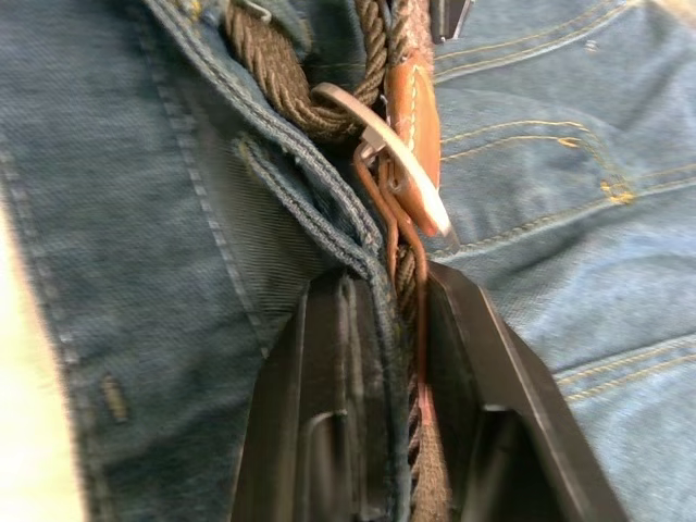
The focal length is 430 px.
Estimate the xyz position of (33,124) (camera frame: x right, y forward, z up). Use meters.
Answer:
(-0.073, 0.099, 0.031)

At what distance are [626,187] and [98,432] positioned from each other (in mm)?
184

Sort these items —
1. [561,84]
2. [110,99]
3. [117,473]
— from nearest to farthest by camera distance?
[117,473] < [110,99] < [561,84]

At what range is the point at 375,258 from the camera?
0.085m

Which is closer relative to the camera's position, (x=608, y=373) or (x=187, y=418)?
(x=187, y=418)

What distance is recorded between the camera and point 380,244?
0.086m

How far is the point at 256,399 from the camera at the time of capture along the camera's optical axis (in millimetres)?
63

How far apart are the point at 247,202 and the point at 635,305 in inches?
5.15

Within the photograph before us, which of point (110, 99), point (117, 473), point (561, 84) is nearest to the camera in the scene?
point (117, 473)

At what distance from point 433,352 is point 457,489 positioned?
0.073ft

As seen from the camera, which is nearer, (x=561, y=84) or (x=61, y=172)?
(x=61, y=172)

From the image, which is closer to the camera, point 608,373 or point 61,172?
point 61,172

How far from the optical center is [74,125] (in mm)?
103

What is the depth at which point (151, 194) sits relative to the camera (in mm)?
103

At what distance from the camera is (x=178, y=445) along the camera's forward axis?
0.086 metres

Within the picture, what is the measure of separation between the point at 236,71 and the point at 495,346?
0.251 ft

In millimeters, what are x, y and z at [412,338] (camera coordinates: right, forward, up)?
(13, 82, -16)

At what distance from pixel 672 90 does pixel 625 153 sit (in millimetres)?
56

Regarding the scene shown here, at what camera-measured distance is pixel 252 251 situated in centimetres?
9.9

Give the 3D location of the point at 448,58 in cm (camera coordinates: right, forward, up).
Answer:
(3.7, 15.5, 7.2)

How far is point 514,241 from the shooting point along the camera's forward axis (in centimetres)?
12.9

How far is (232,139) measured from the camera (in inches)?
4.02
